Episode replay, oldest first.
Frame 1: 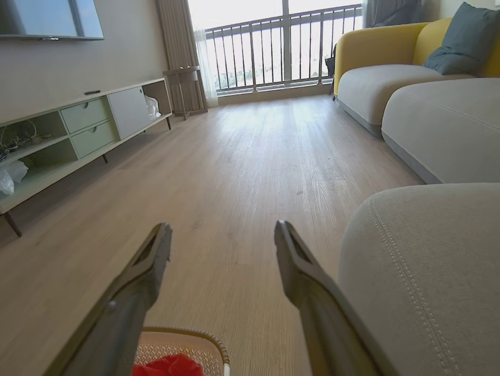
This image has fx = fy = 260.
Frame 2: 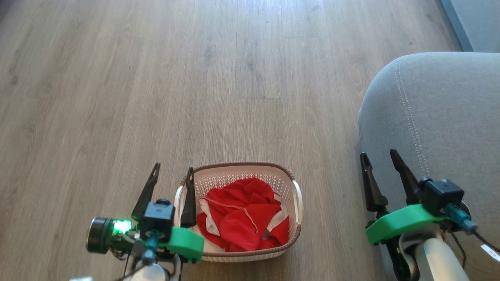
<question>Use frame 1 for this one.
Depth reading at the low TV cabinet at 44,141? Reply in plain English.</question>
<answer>The camera depth at the low TV cabinet at 44,141 is 1.24 m.</answer>
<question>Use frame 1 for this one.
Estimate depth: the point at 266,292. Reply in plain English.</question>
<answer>The point at 266,292 has a depth from the camera of 0.74 m.</answer>
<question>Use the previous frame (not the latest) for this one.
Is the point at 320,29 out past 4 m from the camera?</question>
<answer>no</answer>
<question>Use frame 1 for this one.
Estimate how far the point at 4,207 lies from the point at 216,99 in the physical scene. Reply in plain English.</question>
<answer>Going straight from the point at 216,99 to the point at 4,207 covers 2.76 m.</answer>
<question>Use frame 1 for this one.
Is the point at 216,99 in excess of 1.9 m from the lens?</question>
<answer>yes</answer>
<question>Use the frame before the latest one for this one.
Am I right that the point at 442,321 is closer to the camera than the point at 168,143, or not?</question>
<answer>yes</answer>
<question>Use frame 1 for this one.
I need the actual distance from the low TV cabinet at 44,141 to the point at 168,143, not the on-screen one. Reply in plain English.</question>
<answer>Taking depth into account, the low TV cabinet at 44,141 and the point at 168,143 are 0.99 m apart.</answer>
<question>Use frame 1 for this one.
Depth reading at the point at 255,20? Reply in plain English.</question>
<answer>The depth of the point at 255,20 is 3.17 m.</answer>
